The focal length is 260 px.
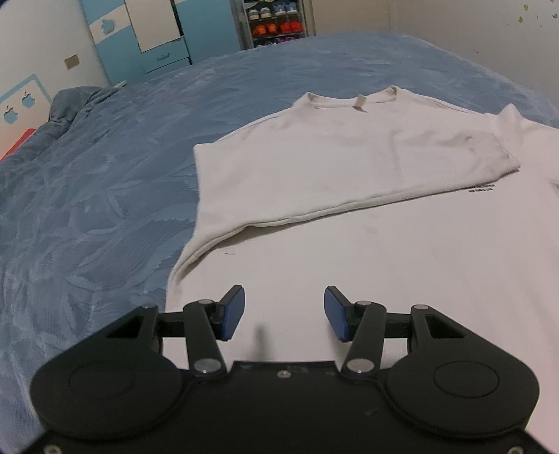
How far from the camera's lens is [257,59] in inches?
27.37

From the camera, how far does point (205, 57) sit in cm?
151.4

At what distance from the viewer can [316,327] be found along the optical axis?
0.607 feet

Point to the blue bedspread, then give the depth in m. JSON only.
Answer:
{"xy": [97, 195], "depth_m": 0.363}

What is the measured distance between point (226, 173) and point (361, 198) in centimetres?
17.0

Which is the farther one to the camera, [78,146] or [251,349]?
[78,146]

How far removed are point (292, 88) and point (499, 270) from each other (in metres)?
0.481

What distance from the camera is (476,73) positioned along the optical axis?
0.427 metres

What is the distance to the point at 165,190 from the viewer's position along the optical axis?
327 millimetres

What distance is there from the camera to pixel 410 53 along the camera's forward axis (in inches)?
21.92

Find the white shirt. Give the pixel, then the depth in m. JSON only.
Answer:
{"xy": [349, 195], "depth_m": 0.262}

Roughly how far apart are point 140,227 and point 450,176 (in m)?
0.376

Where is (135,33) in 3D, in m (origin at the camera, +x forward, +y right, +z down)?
(1.218, -1.064, -1.422)

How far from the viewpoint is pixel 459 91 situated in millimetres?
379

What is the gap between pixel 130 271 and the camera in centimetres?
24.7

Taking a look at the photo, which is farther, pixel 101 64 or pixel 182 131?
pixel 101 64

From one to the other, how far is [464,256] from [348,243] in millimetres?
109

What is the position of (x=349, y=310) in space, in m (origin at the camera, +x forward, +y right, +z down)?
(0.104, 0.028, 0.033)

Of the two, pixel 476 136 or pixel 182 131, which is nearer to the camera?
pixel 476 136
